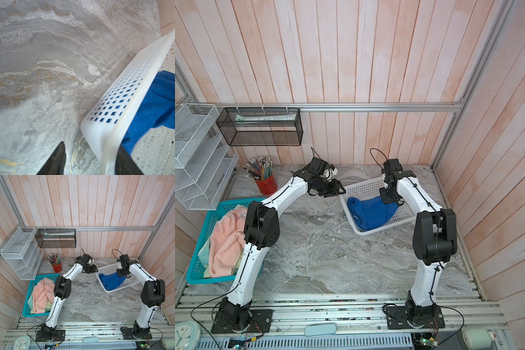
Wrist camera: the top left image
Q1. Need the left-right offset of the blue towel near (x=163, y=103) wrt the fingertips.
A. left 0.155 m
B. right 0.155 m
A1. B. right 0.155 m

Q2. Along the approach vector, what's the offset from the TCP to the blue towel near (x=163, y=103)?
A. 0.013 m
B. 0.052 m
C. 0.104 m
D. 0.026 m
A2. C. 0.104 m

